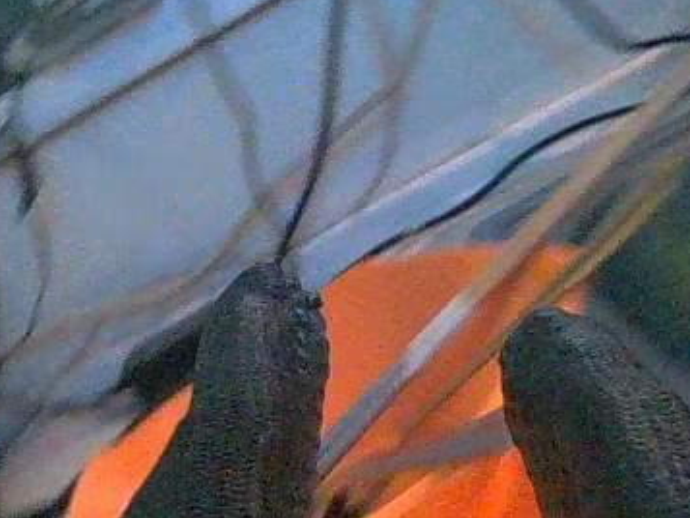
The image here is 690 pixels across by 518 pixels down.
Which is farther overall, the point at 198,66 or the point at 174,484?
the point at 198,66

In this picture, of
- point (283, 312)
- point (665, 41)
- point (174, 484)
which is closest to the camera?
point (174, 484)

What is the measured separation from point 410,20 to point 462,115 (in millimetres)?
79

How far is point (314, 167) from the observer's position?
21.12 inches

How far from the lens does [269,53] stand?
0.549 meters

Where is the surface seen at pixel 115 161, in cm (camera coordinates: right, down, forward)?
(-16.6, -7.0, 57.2)

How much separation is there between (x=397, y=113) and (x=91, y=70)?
21.3cm

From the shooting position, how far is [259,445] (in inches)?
2.73

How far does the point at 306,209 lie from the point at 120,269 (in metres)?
0.157

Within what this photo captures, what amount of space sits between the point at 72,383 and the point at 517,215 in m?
0.364

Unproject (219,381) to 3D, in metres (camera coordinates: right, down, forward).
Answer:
(-0.013, 0.012, 0.078)

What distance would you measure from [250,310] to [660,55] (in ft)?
1.777

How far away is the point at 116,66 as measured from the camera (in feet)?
1.783

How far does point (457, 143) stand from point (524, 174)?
5.4cm

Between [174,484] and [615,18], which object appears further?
[615,18]

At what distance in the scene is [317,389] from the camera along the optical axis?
9.4cm

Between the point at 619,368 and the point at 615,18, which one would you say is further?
the point at 615,18

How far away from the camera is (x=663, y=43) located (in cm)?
51.8

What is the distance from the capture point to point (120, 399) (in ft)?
1.902

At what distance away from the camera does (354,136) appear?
567 millimetres

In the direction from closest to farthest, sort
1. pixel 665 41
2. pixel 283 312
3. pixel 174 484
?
pixel 174 484 → pixel 283 312 → pixel 665 41

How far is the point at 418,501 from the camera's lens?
0.193 meters

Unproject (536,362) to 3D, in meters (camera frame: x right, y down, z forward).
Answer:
(0.023, 0.012, 0.093)
